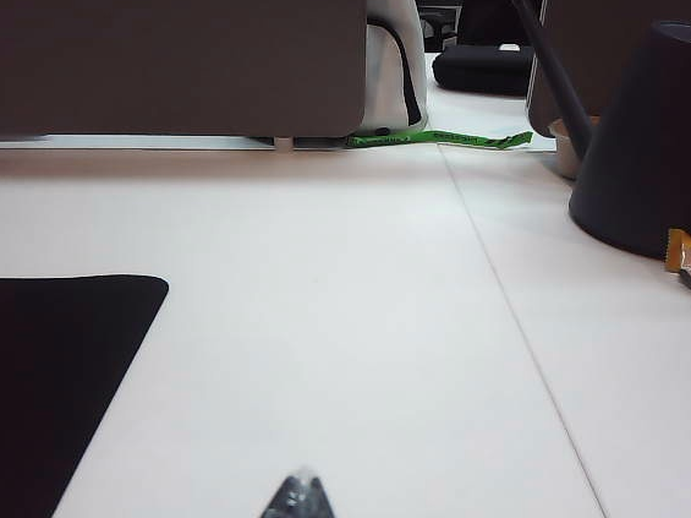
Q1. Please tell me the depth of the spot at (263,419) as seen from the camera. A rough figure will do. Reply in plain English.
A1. The spot at (263,419) lies at roughly 308 millimeters from the camera.

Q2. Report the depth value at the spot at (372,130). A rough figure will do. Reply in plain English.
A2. Judging by eye, the spot at (372,130) is 736 millimeters from the camera.

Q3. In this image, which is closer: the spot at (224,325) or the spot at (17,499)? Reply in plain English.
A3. Looking at the spot at (224,325) and the spot at (17,499), what sits nearer the lens is the spot at (17,499).

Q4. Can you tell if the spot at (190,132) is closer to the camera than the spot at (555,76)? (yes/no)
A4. No.

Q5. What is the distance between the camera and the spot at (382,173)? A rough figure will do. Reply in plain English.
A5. Looking through the camera, the spot at (382,173) is about 640 millimeters away.

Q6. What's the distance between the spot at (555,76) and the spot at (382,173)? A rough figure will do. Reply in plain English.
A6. distance from the spot at (555,76) to the spot at (382,173) is roughly 207 millimeters

